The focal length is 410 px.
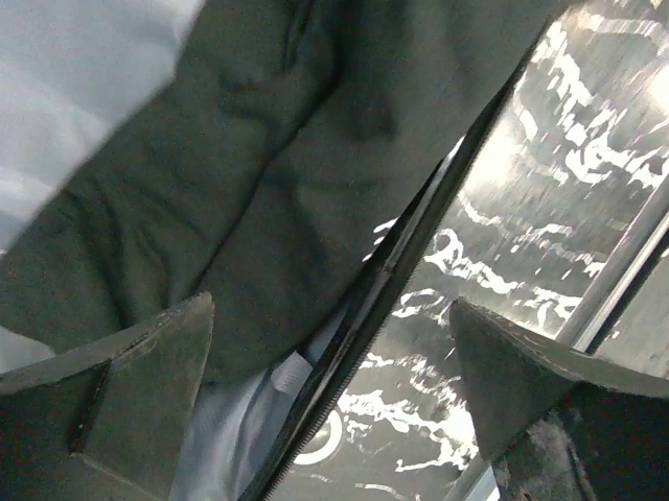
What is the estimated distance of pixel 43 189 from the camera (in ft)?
0.788

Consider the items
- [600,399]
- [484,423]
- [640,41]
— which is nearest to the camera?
[600,399]

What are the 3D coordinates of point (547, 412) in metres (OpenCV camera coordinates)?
(0.043, 0.033, 0.083)

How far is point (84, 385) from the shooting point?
74mm

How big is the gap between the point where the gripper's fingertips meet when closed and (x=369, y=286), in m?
0.039

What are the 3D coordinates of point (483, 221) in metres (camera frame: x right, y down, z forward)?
(0.111, -0.024, 0.306)

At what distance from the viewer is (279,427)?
208 millimetres

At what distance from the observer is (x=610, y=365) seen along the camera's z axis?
87 mm

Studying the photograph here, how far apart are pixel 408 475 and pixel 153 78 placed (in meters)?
0.374

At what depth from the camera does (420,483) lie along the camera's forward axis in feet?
1.224

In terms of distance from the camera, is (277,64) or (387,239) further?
(277,64)

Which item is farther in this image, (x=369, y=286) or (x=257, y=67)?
(x=257, y=67)

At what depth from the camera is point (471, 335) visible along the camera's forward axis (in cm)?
12.7

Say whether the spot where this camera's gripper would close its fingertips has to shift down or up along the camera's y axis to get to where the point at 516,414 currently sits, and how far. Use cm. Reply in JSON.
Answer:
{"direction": "down", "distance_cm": 1.9}

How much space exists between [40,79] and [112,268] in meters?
0.117

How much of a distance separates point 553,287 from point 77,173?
34.8cm

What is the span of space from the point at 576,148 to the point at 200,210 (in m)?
0.269

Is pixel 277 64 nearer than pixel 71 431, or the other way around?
pixel 71 431

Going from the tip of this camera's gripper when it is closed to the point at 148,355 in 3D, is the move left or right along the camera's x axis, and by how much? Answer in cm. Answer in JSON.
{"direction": "left", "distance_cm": 4.4}

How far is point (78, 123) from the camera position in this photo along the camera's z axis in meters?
0.238

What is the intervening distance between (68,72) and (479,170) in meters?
0.267

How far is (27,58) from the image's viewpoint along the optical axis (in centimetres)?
22.2

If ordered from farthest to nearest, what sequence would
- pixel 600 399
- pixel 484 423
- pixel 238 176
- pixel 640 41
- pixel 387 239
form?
pixel 640 41
pixel 238 176
pixel 387 239
pixel 484 423
pixel 600 399

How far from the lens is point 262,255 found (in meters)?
0.212

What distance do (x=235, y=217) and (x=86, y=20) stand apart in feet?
0.436

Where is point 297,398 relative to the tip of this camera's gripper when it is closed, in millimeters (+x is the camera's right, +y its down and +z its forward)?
(-17, 53, 54)

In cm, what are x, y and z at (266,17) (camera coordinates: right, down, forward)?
(-3.8, -12.9, 22.0)
